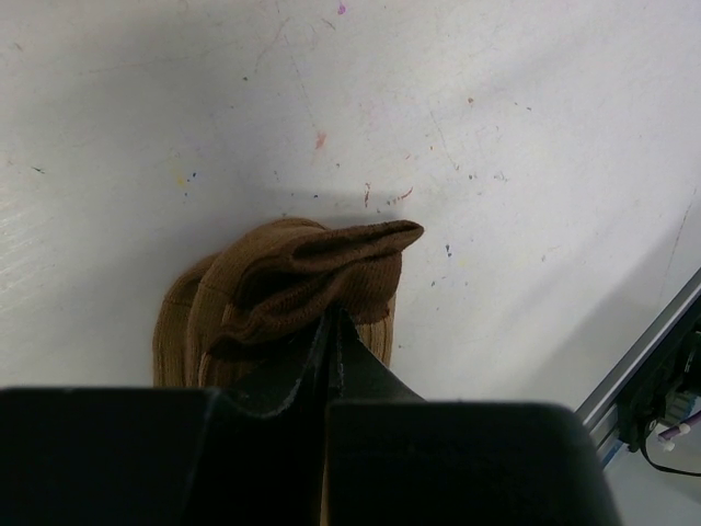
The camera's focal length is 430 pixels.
Prompt: left shift needed to align gripper with the ribbed fabric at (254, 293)?
A) Yes
B) No
Response: A)

